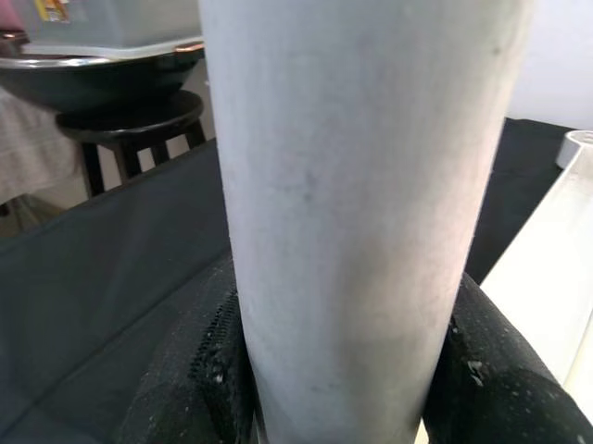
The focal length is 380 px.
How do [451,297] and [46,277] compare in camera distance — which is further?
[46,277]

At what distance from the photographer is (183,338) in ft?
0.212

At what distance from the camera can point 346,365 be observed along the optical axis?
0.055m

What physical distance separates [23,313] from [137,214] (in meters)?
0.120

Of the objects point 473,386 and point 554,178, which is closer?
point 473,386

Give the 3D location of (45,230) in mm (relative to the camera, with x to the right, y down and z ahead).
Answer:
(-219, 10, 324)

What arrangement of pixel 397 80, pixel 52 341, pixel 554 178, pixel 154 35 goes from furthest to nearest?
pixel 154 35, pixel 554 178, pixel 52 341, pixel 397 80

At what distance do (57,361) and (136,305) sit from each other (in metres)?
0.054

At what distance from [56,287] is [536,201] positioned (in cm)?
41.6

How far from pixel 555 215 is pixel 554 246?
44mm

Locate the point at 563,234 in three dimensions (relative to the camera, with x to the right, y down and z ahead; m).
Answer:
(0.211, 0.012, 0.294)

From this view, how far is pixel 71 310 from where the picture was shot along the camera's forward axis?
0.837ft

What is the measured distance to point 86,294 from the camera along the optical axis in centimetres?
26.6

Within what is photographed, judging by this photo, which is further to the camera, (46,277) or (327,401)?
(46,277)

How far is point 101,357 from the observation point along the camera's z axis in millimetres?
226

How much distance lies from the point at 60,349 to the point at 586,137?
520 mm

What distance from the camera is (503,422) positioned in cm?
5.5

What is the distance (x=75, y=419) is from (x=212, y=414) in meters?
0.189

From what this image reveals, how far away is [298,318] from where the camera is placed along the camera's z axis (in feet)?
0.177

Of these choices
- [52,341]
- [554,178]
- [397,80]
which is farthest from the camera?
[554,178]

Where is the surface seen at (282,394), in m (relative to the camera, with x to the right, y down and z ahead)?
(-0.002, 0.029, 0.062)

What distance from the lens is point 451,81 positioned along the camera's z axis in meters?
0.045

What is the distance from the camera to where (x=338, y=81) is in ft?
0.146
